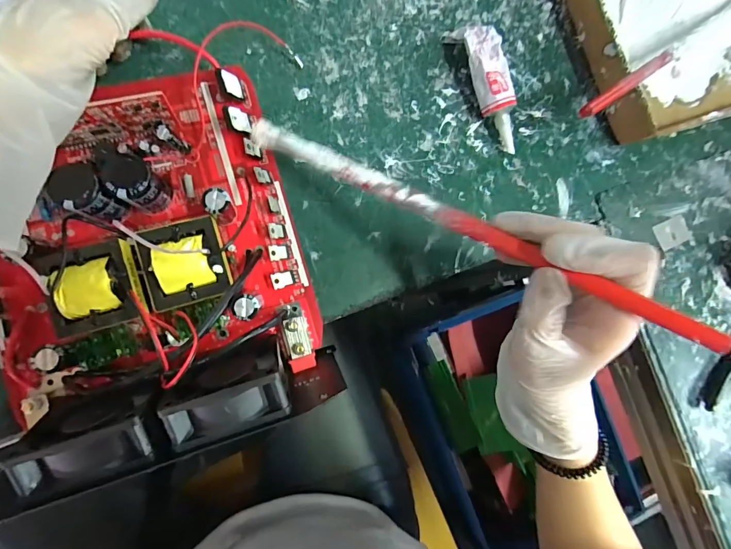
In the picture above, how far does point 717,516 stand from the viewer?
0.977 feet

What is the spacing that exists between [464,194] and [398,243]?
62 millimetres

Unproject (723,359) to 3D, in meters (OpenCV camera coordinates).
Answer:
(0.285, 0.068, 0.309)

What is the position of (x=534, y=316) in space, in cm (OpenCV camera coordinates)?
(8.0, 2.0, 18.4)

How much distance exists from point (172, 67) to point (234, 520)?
40.7 cm

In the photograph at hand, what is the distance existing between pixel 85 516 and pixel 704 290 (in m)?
0.625

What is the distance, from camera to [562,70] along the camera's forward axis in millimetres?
306

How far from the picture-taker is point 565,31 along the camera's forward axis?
1.002 feet

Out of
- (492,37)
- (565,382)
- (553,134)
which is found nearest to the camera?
(565,382)

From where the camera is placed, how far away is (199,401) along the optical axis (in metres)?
0.189

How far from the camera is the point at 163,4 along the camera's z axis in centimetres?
25.3

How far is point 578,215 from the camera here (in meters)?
0.305

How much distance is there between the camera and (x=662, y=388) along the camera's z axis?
0.305m

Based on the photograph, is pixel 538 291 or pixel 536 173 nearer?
pixel 538 291

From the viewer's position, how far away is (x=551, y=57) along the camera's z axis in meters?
0.304

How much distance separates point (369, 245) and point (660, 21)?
0.303m

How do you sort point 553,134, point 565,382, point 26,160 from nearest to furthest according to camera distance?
point 26,160 → point 565,382 → point 553,134

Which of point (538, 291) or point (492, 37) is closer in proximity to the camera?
point (538, 291)

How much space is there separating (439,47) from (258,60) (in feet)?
0.435

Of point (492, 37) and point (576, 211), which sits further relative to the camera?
point (576, 211)

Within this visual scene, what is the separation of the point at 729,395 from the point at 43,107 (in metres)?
0.484

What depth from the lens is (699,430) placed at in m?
0.301

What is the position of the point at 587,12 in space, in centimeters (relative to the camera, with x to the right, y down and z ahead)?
(16.4, -19.3, 28.6)
